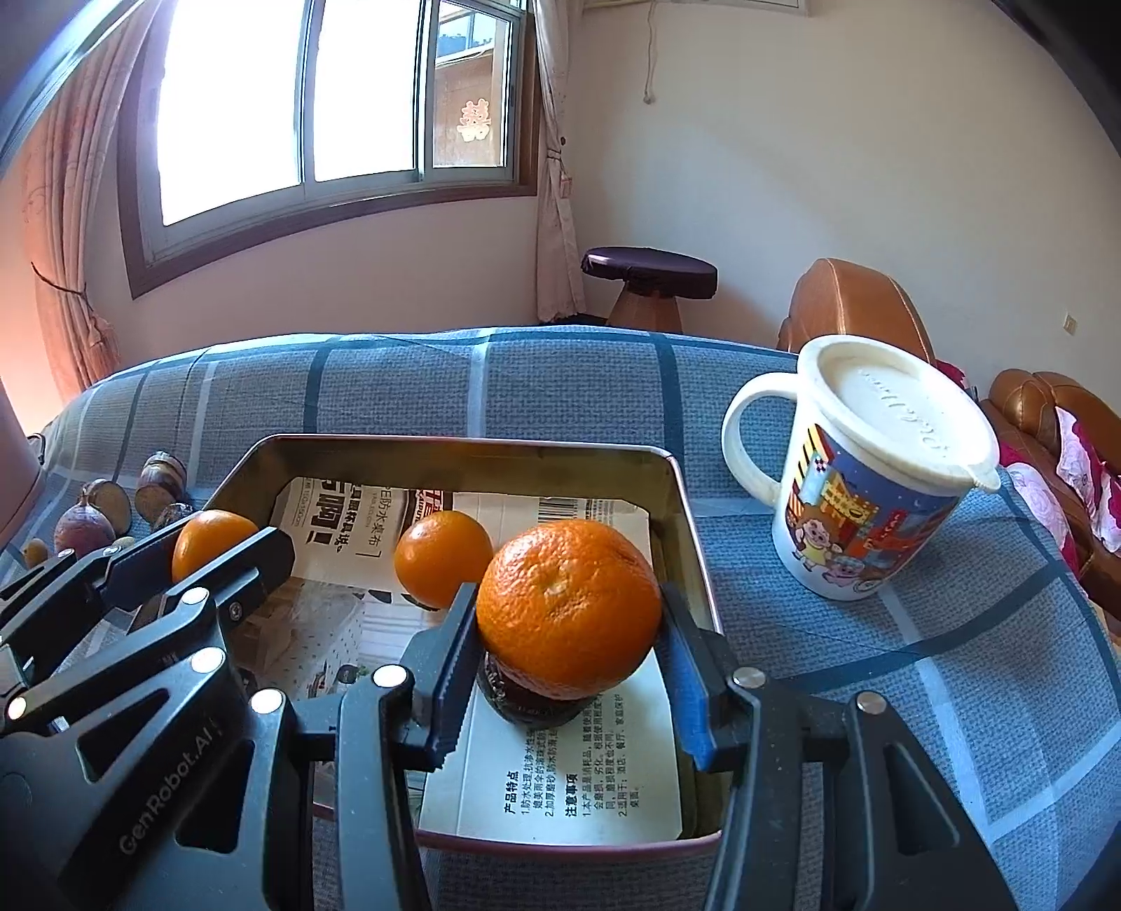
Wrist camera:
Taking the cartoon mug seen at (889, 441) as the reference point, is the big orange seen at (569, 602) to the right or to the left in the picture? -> left
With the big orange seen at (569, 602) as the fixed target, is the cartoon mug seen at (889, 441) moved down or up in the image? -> down
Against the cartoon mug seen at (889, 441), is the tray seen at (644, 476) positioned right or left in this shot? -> left
